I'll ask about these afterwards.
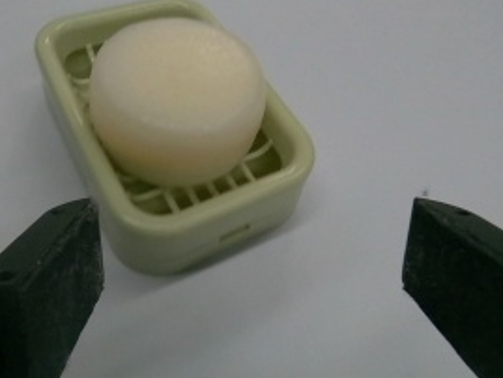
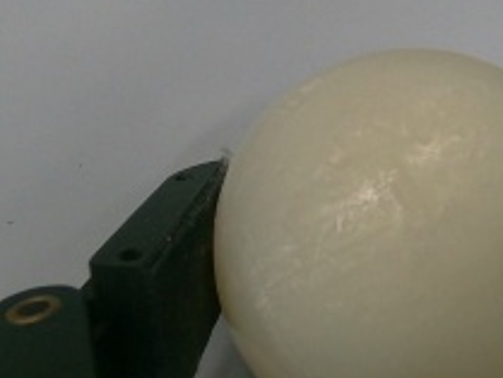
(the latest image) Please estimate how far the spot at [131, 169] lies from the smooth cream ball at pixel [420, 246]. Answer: 3.0 inches
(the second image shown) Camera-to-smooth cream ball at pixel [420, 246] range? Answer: 2.7 inches
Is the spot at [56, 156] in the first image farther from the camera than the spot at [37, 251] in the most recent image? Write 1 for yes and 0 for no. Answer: 1
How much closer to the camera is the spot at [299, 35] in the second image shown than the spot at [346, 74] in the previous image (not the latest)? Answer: 4.4 inches
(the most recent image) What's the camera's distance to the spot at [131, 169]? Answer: 5.0 inches
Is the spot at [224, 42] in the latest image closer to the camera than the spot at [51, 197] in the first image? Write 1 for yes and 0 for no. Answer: 1
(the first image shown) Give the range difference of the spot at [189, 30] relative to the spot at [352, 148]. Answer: -2.0 inches
